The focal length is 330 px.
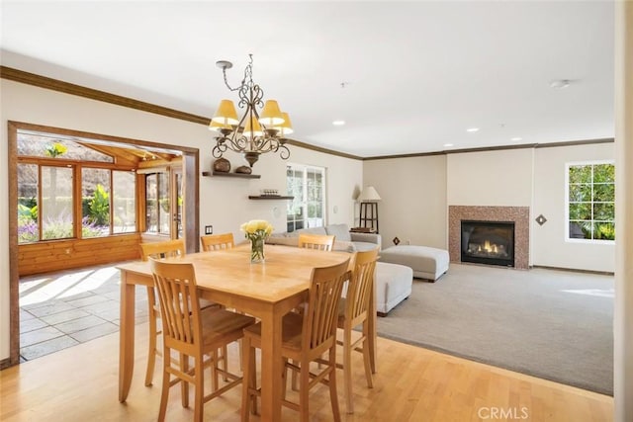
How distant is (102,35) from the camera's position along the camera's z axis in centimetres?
211

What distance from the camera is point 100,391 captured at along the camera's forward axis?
92.5 inches

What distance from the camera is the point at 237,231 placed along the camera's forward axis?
4641mm

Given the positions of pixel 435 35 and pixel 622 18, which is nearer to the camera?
pixel 622 18

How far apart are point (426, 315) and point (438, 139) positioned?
10.8 ft

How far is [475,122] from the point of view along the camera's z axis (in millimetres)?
4492

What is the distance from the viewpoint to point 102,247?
21.9ft

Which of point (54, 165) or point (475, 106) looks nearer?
point (475, 106)

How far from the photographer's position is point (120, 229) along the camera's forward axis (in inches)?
280

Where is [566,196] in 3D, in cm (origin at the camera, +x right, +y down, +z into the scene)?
(471, -28, 620)

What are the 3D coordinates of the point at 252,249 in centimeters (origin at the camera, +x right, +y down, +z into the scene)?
(-48, 29, 248)

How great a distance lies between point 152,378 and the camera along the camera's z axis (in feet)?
8.18

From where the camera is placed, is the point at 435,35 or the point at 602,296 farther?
the point at 602,296

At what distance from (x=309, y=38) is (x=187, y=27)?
755 mm

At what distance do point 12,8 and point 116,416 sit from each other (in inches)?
97.8

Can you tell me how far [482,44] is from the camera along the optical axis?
2.26 meters

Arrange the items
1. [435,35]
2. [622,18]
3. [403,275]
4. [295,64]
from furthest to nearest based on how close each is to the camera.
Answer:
[403,275] > [295,64] > [435,35] > [622,18]

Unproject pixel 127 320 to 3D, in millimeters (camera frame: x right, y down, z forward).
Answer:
(-1311, 760, 2273)

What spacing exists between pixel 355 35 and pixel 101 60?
1924 millimetres

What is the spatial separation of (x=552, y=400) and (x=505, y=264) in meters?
4.84

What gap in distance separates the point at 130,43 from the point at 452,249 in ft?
21.9

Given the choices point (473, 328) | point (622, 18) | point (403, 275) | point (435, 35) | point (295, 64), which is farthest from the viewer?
point (403, 275)

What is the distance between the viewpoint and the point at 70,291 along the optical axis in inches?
190
